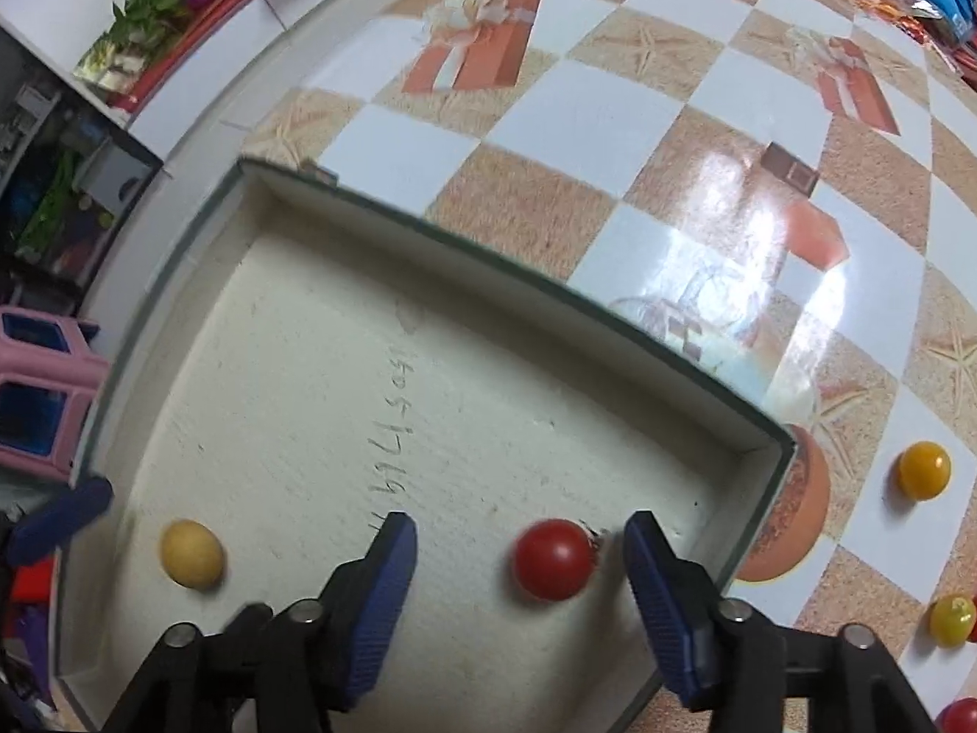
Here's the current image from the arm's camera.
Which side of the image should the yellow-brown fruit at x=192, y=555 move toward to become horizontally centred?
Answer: right
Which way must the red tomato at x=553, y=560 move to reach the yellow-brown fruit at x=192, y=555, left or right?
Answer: left
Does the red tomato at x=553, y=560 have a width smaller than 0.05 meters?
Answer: yes
